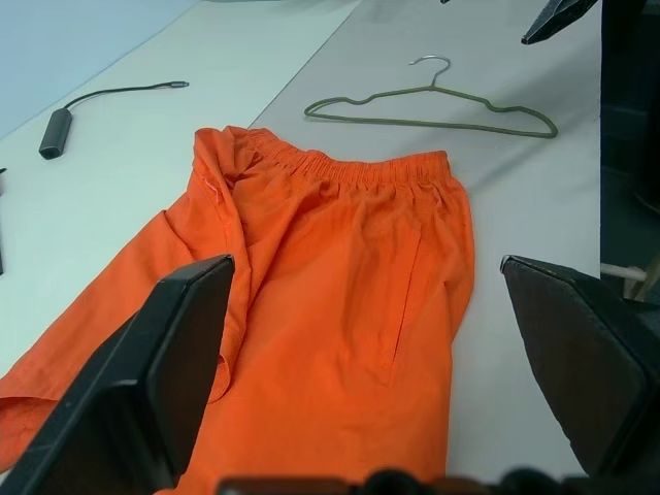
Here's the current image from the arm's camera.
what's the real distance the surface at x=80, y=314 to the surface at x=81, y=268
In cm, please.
8.1 cm
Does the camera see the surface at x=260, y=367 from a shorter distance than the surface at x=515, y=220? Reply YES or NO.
YES
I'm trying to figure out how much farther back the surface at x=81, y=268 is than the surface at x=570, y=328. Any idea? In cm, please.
29.0 cm
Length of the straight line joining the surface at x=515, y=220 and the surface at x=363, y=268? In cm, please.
13.6 cm
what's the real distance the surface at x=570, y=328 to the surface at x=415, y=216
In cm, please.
25.6 cm
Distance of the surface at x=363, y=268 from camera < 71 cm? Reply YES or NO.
YES
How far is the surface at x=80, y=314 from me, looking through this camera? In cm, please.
30.1 cm
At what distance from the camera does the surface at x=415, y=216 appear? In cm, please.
32.6 cm
